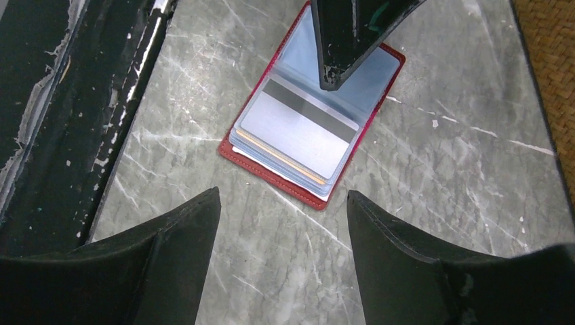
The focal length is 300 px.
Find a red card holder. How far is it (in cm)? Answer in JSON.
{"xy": [298, 192], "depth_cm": 25.0}
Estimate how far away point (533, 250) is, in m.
0.273
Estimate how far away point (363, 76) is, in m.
0.255
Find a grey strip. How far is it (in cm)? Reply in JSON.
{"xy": [274, 89], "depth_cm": 24.5}
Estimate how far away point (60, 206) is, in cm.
23.8
